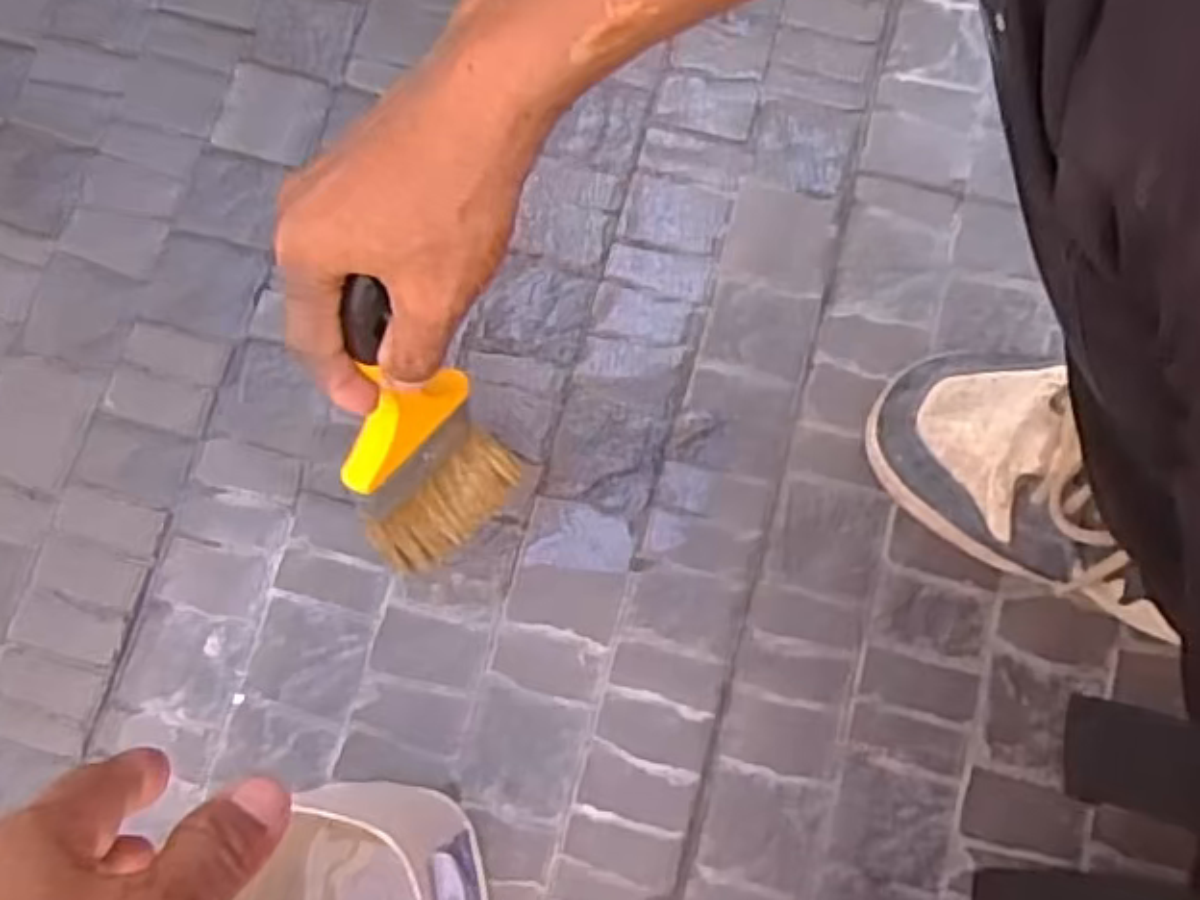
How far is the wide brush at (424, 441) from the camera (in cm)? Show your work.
Edge pixels: (347, 278), (509, 505)
Physical span across the view ≈ 12.5 cm
Apparent span = √((509 − 347)² + (505 − 278)²) = 279 px
Focal length ≈ 1100 px
Distance from the camera = focal length × physical span / apparent span = 1100 × 12.5 / 279 = 49.3 cm
